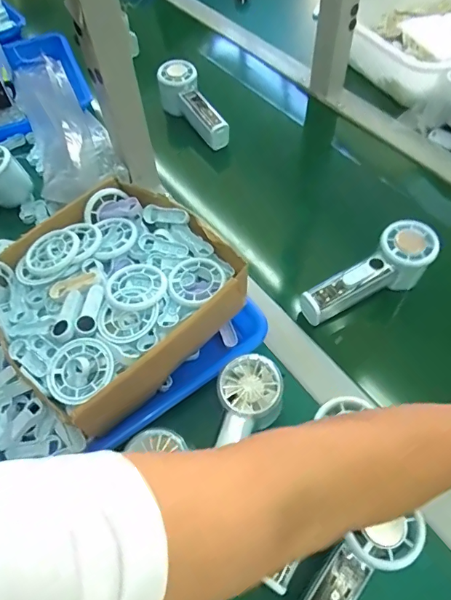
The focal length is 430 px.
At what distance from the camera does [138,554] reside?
160 millimetres

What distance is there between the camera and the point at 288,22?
85.6 centimetres

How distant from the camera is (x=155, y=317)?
0.388 m

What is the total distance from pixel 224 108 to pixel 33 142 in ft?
1.434

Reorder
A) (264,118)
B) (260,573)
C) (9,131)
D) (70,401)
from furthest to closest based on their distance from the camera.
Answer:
(264,118)
(9,131)
(70,401)
(260,573)

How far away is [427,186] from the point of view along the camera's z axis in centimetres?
66.6

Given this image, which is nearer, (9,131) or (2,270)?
(2,270)

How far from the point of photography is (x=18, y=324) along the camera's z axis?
0.412m

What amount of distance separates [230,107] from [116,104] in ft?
1.017

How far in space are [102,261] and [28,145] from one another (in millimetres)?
330

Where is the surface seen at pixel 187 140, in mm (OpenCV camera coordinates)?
(-65, -273, 736)

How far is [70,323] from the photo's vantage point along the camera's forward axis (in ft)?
1.279

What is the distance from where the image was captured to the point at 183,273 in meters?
0.423

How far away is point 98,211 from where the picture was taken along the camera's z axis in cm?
46.1

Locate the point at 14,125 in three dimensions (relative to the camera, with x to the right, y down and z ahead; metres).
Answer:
(-0.308, -0.256, 0.629)

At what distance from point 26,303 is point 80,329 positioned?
7.2 centimetres

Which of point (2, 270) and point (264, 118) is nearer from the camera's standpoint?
point (2, 270)

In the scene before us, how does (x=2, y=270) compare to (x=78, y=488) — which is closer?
(x=78, y=488)

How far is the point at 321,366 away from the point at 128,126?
1.850ft

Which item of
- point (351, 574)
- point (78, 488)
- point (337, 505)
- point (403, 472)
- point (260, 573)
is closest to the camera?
point (78, 488)

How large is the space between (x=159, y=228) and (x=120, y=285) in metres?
0.079

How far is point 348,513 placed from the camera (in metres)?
0.233

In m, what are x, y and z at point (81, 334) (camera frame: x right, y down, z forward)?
(-0.130, 0.031, 0.386)
